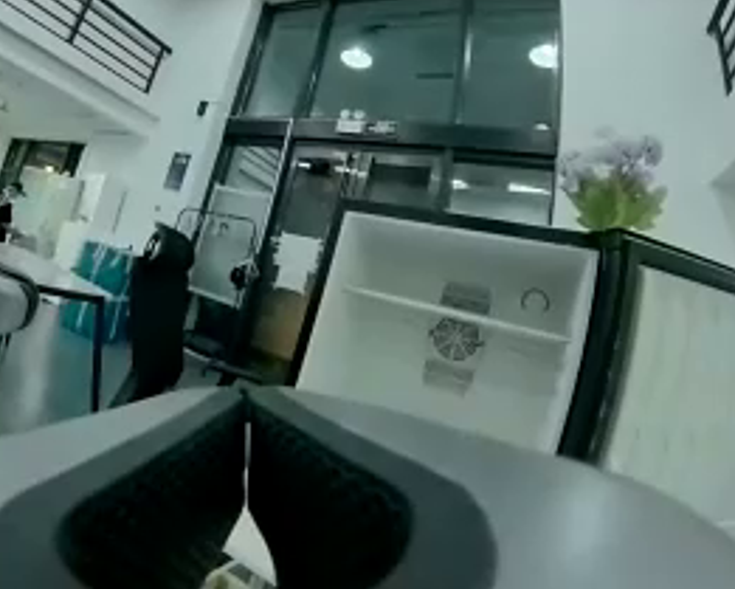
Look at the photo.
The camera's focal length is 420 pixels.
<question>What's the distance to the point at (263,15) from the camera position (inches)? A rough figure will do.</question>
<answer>approx. 169 in</answer>
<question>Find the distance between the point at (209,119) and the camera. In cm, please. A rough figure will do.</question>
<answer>approx. 407 cm</answer>
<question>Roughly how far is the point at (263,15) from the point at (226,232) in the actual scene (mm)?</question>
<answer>approx. 2753 mm</answer>
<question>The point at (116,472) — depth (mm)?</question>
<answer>approx. 68 mm</answer>
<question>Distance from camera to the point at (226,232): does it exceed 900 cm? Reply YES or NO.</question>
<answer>NO</answer>
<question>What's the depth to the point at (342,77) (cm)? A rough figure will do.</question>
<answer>approx. 403 cm</answer>
